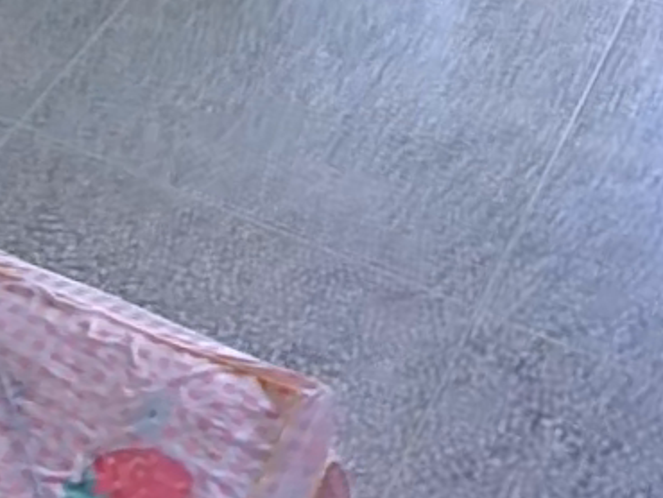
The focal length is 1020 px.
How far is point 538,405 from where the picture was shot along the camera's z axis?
174.0cm

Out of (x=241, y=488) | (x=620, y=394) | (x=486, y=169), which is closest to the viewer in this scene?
(x=241, y=488)

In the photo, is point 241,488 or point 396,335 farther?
point 396,335

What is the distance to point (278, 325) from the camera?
1839 millimetres

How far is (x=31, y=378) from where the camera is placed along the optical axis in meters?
1.211

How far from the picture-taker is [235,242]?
1.968 meters

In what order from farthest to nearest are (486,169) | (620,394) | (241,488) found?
1. (486,169)
2. (620,394)
3. (241,488)

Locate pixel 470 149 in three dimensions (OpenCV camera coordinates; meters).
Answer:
(0.280, -0.200, 2.119)

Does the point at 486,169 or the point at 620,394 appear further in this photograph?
the point at 486,169

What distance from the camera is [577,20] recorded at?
2317 millimetres

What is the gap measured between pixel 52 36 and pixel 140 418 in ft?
4.645

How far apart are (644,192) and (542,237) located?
0.234 meters

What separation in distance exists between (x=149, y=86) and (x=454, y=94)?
65.3 centimetres

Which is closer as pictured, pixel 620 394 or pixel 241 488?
pixel 241 488

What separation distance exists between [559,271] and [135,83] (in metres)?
0.988

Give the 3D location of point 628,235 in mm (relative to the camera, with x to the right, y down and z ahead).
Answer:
(555, -23, 1967)

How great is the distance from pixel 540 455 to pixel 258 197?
0.744 meters

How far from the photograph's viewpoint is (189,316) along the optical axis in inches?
73.37

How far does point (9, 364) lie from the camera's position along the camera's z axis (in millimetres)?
1222

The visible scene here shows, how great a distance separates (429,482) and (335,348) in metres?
0.292

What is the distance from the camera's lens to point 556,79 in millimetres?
2214

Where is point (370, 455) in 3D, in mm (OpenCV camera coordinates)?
(63, 343, 1686)

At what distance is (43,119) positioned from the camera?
2.190m
